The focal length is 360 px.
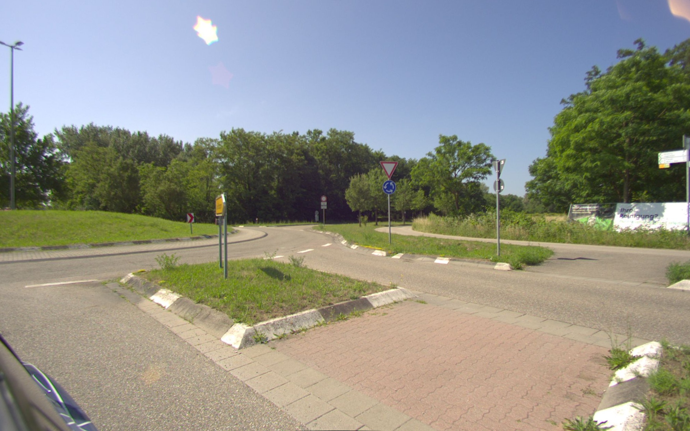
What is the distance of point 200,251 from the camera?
15496 mm

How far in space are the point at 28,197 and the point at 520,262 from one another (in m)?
34.2

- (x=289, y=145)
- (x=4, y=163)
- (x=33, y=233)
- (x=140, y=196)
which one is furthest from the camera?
(x=289, y=145)

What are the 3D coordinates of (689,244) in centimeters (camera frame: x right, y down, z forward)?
(1218, 103, 1250)

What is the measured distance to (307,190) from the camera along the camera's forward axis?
60.2 m

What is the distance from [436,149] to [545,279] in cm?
1652

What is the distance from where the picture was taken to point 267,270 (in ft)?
26.7

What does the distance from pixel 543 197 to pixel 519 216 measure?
21.0 m

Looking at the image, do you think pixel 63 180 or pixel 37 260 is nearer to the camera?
pixel 37 260

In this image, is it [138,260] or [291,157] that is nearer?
[138,260]

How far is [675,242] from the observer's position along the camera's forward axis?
12.8 meters

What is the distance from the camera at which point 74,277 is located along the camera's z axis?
935 cm

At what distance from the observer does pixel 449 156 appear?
24.6m

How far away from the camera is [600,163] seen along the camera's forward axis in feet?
52.8

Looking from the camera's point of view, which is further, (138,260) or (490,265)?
(138,260)

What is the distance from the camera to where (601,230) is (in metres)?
16.3

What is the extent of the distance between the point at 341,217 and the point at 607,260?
62.6 m

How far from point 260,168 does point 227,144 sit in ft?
20.6

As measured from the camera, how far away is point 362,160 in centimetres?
7561

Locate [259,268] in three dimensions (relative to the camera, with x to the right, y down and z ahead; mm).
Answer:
(-1913, 1252, 8571)

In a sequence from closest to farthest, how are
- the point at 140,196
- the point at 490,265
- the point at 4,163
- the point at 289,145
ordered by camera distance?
the point at 490,265 → the point at 4,163 → the point at 140,196 → the point at 289,145

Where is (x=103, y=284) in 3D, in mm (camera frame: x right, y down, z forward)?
(-5551, 1599, 8420)

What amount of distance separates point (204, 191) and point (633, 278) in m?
58.2
